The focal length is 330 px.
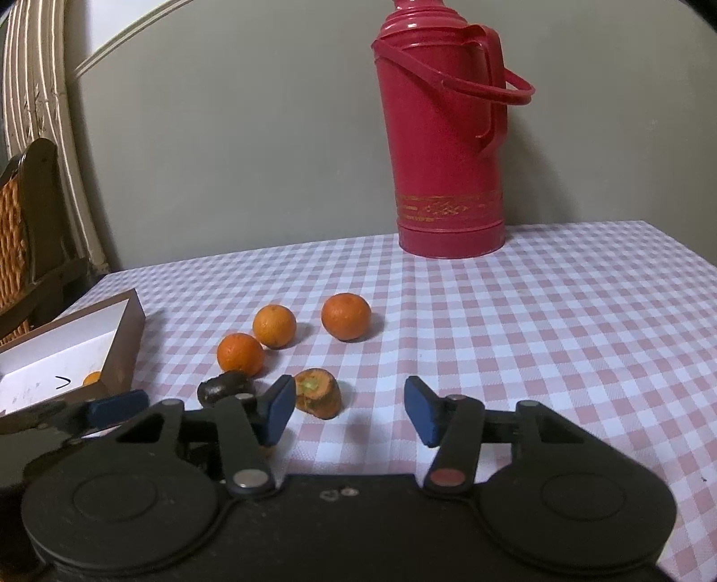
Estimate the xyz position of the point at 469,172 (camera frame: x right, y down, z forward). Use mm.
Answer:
(139, -155, 353)

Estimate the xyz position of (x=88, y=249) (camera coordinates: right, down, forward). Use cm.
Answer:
(-64.2, -13.4, 62.6)

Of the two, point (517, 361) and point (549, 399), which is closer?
point (549, 399)

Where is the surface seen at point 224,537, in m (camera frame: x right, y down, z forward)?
(-0.020, 0.037, 0.040)

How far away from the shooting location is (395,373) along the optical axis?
0.237 metres

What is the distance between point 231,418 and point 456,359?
7.54 inches

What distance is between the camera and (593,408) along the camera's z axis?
6.47 inches

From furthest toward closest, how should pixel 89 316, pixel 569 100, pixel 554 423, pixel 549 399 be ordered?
1. pixel 569 100
2. pixel 89 316
3. pixel 549 399
4. pixel 554 423

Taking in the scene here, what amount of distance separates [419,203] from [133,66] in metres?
0.665

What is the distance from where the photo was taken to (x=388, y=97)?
0.356 meters

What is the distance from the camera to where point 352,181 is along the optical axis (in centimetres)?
52.2

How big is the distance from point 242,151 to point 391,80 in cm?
30.7

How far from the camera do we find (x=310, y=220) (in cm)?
56.6

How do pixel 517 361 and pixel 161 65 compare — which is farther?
pixel 161 65

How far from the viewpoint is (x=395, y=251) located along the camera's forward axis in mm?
454

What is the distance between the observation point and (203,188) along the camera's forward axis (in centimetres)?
57.0

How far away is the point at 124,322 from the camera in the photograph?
0.985ft

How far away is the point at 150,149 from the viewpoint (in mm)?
544

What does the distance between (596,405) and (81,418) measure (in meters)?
0.314

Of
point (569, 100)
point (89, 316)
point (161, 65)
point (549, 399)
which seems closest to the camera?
point (549, 399)

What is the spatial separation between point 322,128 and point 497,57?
305 mm

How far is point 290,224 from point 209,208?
0.564 ft
